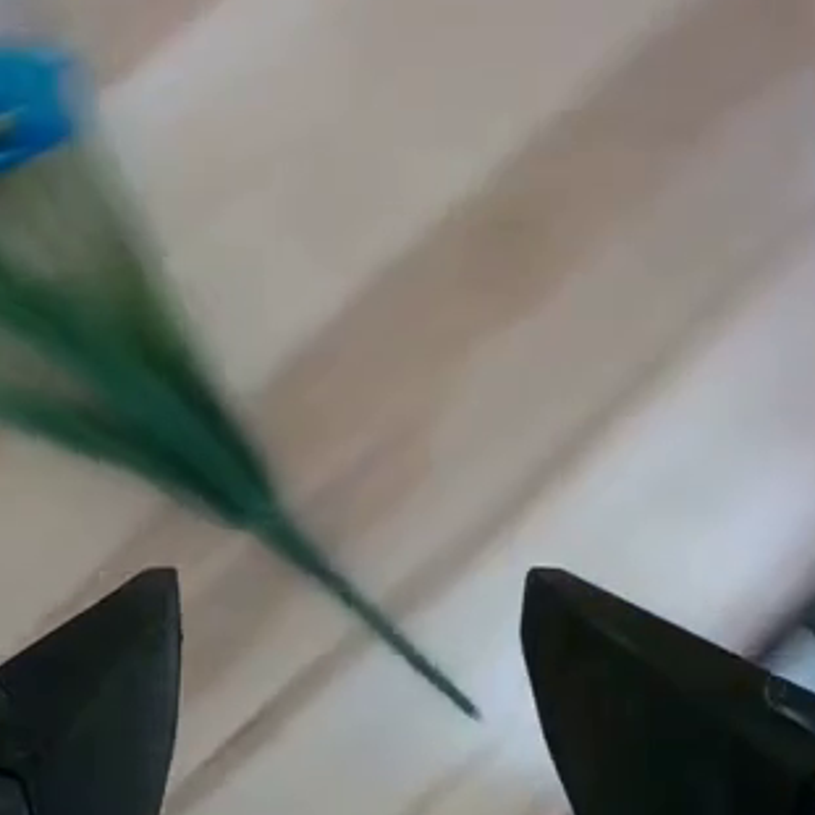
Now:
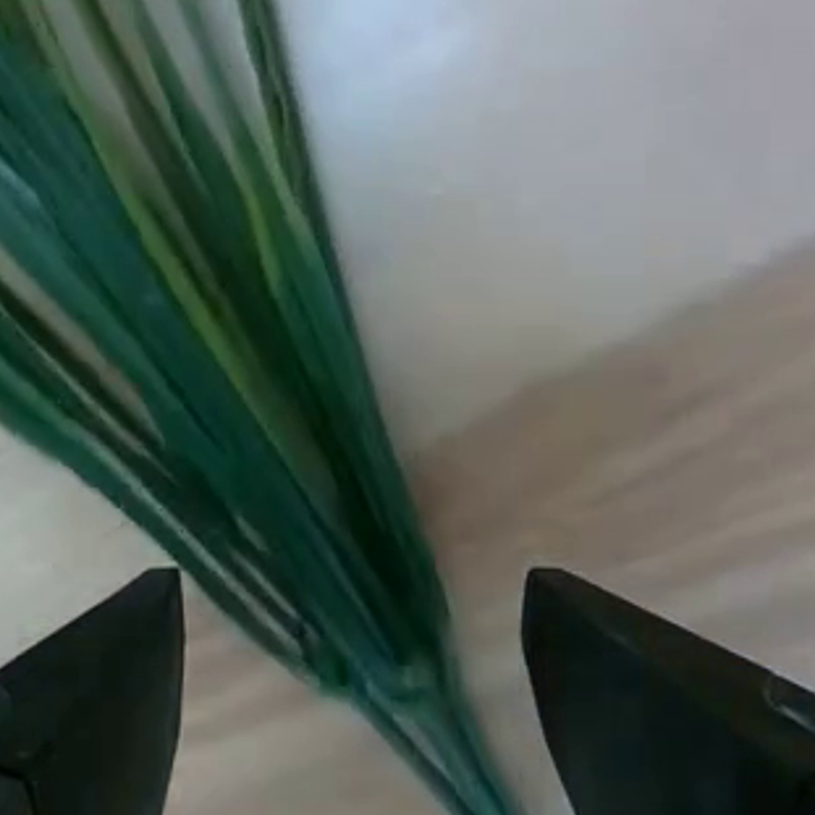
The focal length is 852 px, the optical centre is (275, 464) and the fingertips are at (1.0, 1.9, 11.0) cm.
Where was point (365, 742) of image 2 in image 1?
[254, 551]
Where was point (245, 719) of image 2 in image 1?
[192, 563]
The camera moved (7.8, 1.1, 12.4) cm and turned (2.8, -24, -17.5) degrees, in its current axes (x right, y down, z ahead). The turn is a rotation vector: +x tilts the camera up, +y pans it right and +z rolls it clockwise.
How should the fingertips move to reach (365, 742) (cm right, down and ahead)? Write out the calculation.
Match in image 1: (254, 551)
Lens distortion: small
With the camera's turn undone = (254, 551) rotated by (-2.8, 24, 17.5) degrees = (589, 648)
Disparity in x = 589 − 365 = 224 px
Pixels from centre = 589 − 275 = 314 px
Depth = (focal length × move right − pixels from centre × move ahead) ÷ disparity = (852 × 7.8 − 314 × 12.4) ÷ 224 = (6645.6 − 3893.6) ÷ 224 = 2752 ÷ 224 = 12.3 cm
Right of the camera = (x − centre x) × depth ÷ focal length = (365 − 275) × 12.3 ÷ 852 = 1.3 cm
Down from the camera = (y − centre y) × depth ÷ focal length = (742 − 464) × 12.3 ÷ 852 = 4.0 cm
Offset = (right, down, depth) − fingertips = (1.3, 4.0, 12.3) − (1.0, 1.9, 11.0) = (0.3, 2.1, 1.3) cm
Between the fingers? no
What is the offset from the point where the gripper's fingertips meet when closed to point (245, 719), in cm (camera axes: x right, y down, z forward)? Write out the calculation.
Match in image 1: (192, 563)
Lens distortion: small
With the camera's turn undone = (192, 563) rotated by (-2.8, 24, 17.5) degrees = (519, 636)
Disparity in x = 519 − 245 = 274 px
Pixels from centre = 519 − 275 = 244 px
Depth = (focal length × move right − pixels from centre × move ahead) ÷ disparity = (852 × 7.8 − 244 × 12.4) ÷ 274 = (6645.6 − 3025.6) ÷ 274 = 3620 ÷ 274 = 13.2 cm
Right of the camera = (x − centre x) × depth ÷ focal length = (245 − 275) × 13.2 ÷ 852 = -0.5 cm
Down from the camera = (y − centre y) × depth ÷ focal length = (719 − 464) × 13.2 ÷ 852 = 4.0 cm
Offset = (right, down, depth) − fingertips = (-0.5, 4.0, 13.2) − (1.0, 1.9, 11.0) = (-1.5, 2.1, 2.2) cm
Between the fingers? no
